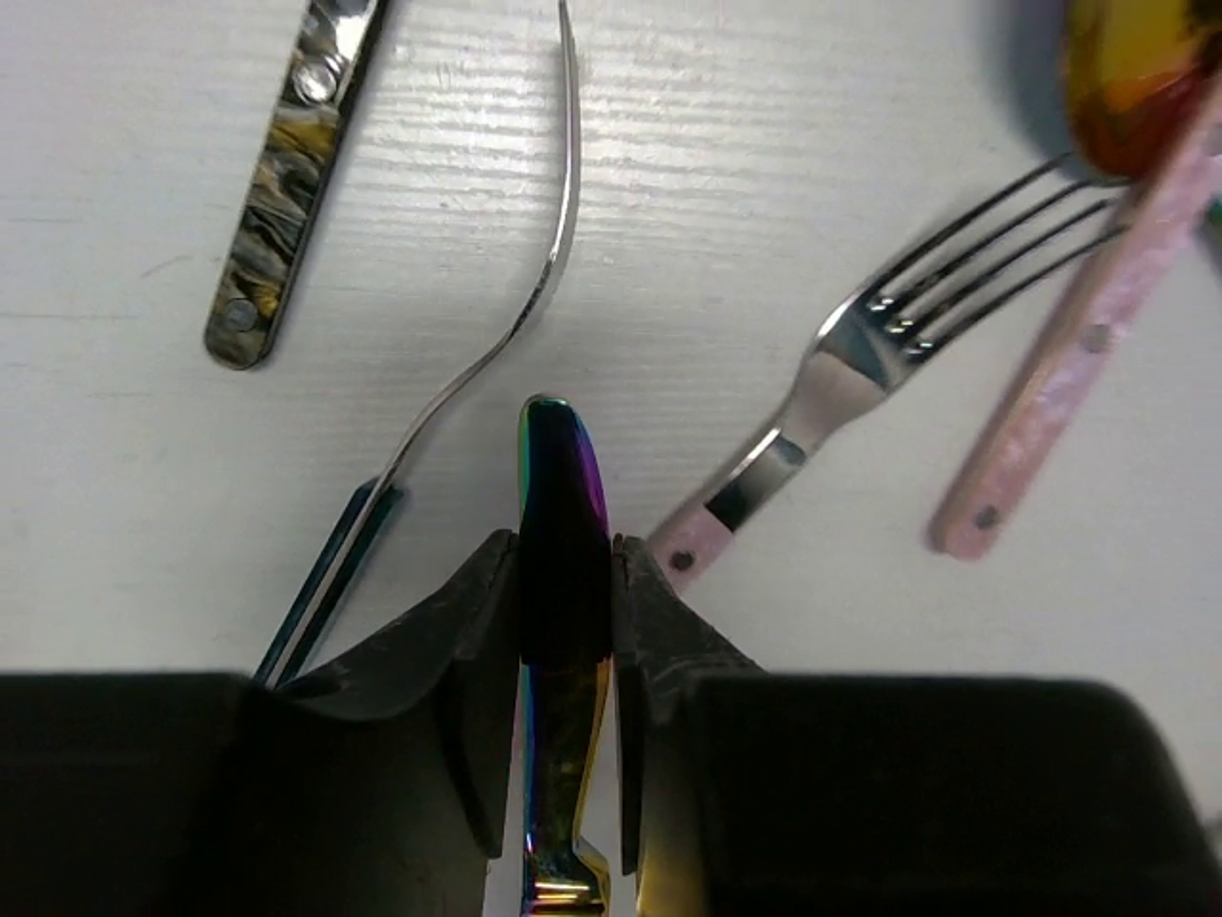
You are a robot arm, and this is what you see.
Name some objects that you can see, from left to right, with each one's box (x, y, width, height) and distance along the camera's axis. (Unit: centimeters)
- brown patterned handle utensil: [204, 0, 187, 369]; 13.6 cm
- brown patterned handle utensil: [930, 75, 292, 485]; 16.4 cm
- amber glass object: [1062, 0, 160, 178]; 14.1 cm

